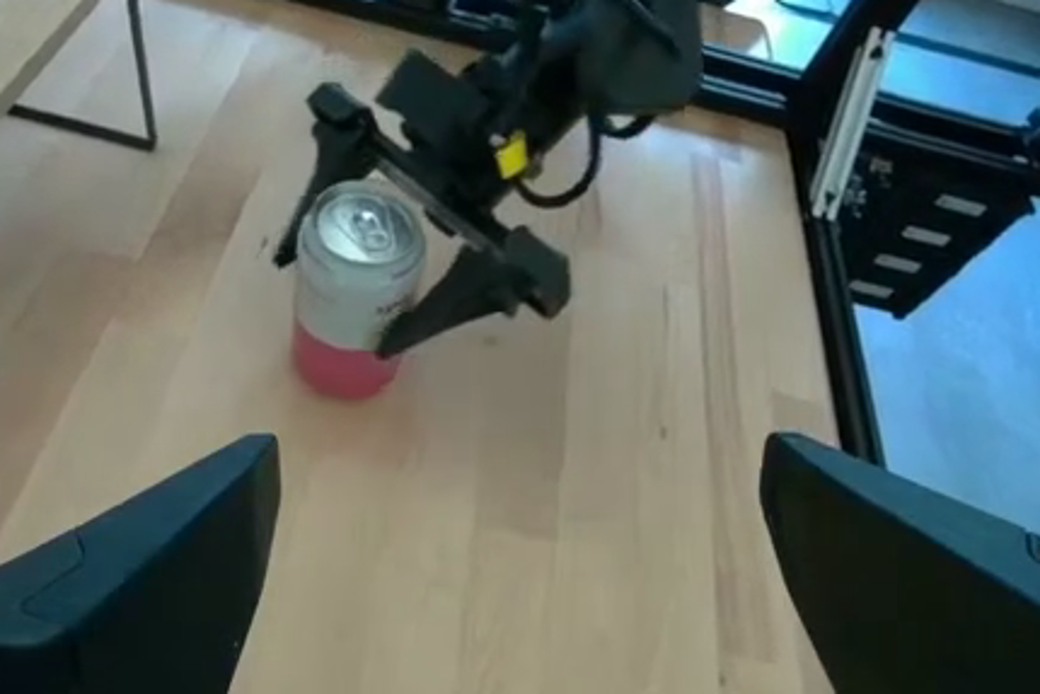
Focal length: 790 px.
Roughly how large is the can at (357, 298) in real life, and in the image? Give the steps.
True size ~ 12.5 cm
Opposite edges: (351, 398), (366, 183)
Apparent size = sqrt((366 - 351)**2 + (398 - 183)**2) = 216 px
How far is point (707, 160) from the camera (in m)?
0.67
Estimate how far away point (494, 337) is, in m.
0.51
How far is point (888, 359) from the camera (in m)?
1.72
